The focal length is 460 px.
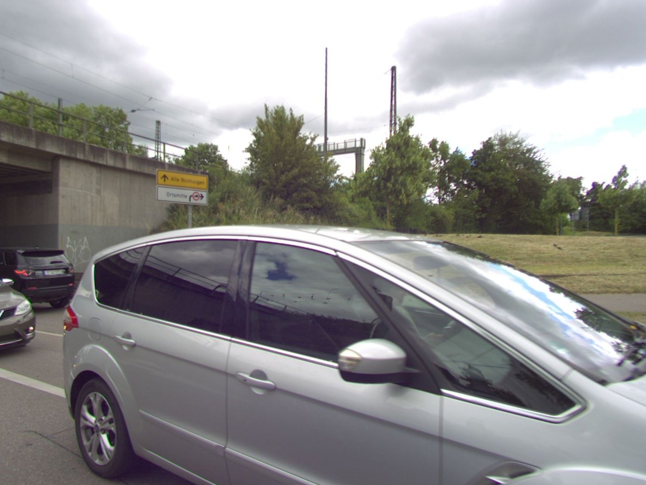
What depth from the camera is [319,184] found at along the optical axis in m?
26.9

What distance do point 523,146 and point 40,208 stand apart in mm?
60824

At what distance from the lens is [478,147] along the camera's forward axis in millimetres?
57935

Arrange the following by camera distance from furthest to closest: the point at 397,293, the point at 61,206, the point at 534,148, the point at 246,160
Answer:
the point at 534,148, the point at 246,160, the point at 61,206, the point at 397,293

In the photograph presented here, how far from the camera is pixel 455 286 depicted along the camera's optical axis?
175cm

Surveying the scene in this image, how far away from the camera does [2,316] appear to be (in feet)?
21.3

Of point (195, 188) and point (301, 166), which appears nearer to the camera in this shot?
point (195, 188)

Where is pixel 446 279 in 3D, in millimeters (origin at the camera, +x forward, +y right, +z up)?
(1767, 449, -134)

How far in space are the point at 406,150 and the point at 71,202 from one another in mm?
13704

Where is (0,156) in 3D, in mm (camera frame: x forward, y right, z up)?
(15558, -11664, 3045)

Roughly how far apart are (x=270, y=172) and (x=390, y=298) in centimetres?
2436

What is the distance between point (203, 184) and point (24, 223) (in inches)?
349

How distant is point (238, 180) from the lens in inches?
1019

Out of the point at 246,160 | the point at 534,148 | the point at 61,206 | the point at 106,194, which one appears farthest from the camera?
the point at 534,148

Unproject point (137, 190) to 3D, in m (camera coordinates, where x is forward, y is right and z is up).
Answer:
(20.98, -8.77, 2.37)

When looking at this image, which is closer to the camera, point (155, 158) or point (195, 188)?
point (195, 188)

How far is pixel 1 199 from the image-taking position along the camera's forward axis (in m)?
18.8

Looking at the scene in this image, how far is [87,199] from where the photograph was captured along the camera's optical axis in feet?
60.8

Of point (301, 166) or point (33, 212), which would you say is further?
point (301, 166)

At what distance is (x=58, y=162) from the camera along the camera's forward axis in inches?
683

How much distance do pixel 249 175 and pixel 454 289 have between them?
979 inches

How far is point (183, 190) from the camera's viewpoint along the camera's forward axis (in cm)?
1497

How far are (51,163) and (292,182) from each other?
11.8 meters
